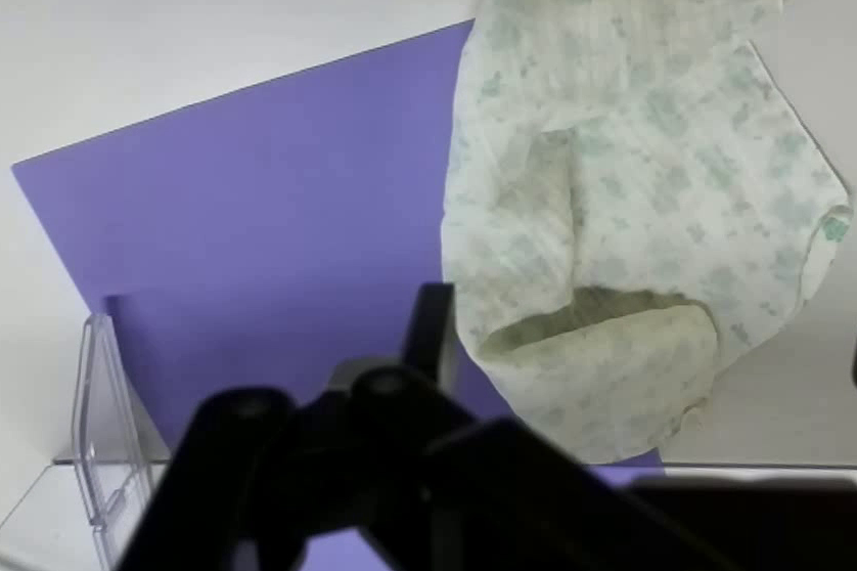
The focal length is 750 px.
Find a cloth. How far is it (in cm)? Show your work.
Pixel: (645, 193)
Opposite edges: (445, 201), (789, 106)
Span in the image = sqrt((789 - 445)^2 + (201 - 106)^2) = 357 px
Actual span: about 17.4 cm
Depth = focal length * actual span / span in the image = 750 * 17.4 / 357 = 36.6 cm
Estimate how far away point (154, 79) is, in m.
0.349
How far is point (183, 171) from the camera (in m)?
0.365
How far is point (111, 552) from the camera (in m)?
0.394
